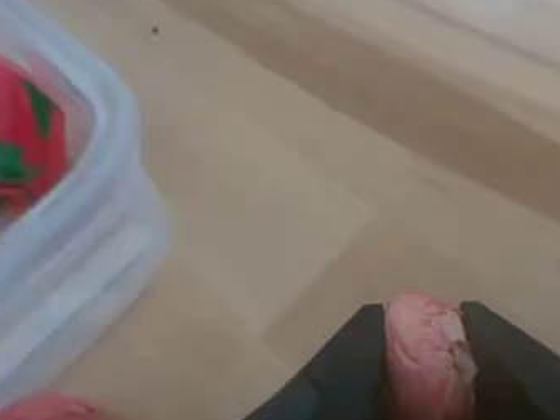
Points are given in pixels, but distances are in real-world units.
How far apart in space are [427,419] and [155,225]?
0.367 ft

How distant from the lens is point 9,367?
6.42 inches

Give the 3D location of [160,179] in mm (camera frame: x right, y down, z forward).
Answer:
(-37, -10, 184)

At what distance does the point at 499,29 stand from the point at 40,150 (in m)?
0.146

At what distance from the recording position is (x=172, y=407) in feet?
0.459

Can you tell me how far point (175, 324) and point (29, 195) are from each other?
0.203 ft

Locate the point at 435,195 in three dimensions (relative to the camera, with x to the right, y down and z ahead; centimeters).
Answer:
(4.3, -0.4, 14.5)

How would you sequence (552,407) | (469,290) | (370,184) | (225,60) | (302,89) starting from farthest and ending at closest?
(225,60)
(302,89)
(370,184)
(469,290)
(552,407)

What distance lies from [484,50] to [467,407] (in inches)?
4.79

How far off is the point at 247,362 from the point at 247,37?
12.4cm

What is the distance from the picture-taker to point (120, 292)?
0.539 feet

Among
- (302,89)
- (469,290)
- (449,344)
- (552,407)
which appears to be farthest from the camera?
(302,89)

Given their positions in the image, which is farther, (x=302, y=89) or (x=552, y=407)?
(x=302, y=89)

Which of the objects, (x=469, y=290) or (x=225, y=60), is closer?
(x=469, y=290)

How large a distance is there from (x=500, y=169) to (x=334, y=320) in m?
0.062

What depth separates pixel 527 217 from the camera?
0.132 metres

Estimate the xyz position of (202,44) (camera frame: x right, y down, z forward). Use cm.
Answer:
(-2.8, -6.3, 21.5)

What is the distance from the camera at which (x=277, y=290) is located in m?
0.146

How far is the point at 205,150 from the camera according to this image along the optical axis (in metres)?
0.184

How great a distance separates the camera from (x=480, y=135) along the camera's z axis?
5.89 inches

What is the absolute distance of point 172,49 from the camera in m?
0.220

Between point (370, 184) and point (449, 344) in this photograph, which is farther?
point (370, 184)

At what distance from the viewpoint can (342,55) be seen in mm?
186
